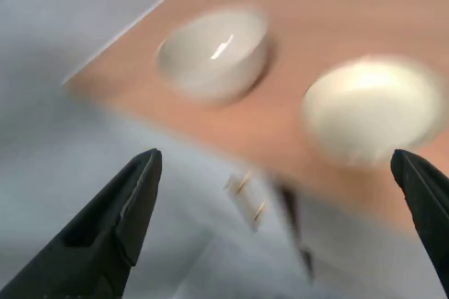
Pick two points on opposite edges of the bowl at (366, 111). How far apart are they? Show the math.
Actual size ≈ 14.8 cm
Edge pixels: (309, 136), (441, 79)
Size in pixels = √((441 - 309)² + (136 - 79)²) = 144 px
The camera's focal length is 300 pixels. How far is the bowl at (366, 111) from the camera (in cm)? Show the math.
Depth = focal length · actual size / size in pixels = 300 · 14.8 / 144 = 30.8 cm
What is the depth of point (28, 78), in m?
0.500
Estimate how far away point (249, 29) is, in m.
0.397
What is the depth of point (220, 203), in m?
0.627
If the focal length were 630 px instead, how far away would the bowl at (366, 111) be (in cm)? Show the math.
Depth = focal length · actual size / size in pixels = 630 · 14.8 / 144 = 64.8 cm
